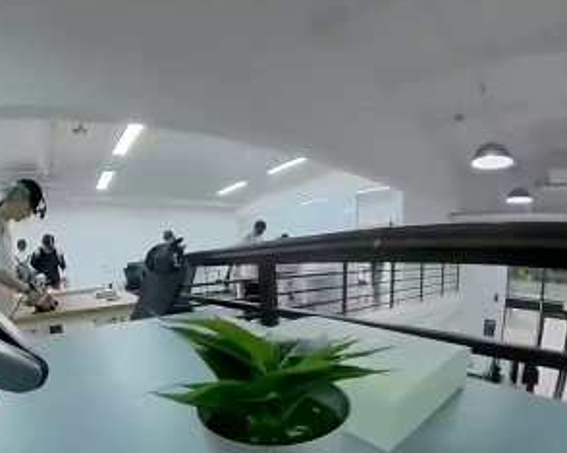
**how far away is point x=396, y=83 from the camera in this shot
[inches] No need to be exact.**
~163 in.

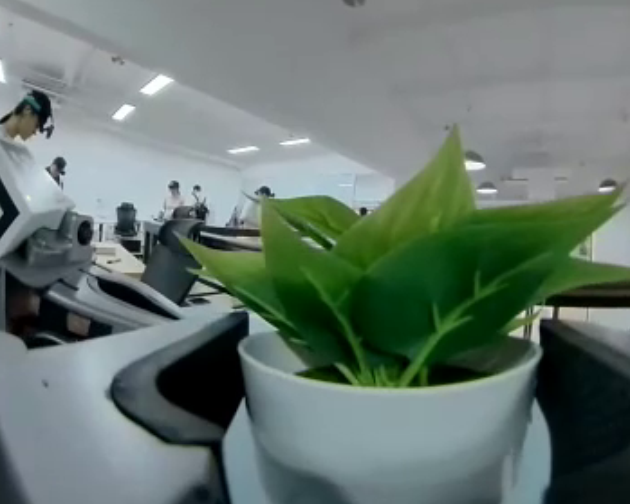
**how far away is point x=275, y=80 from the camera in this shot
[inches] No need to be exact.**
~100 in.

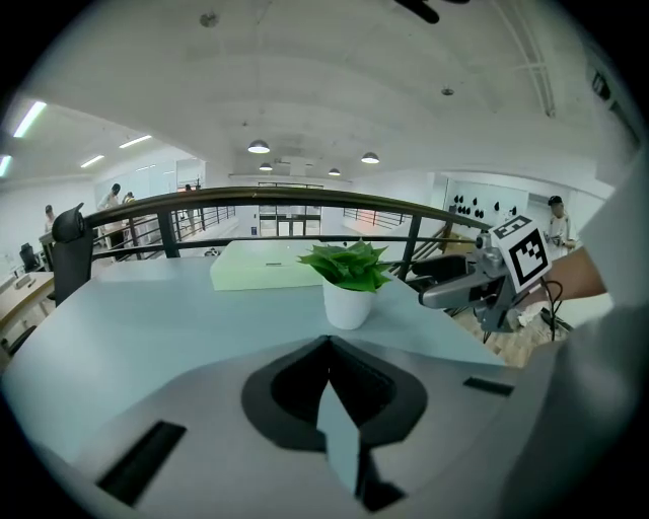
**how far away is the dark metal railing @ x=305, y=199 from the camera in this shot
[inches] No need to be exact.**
~25 in.

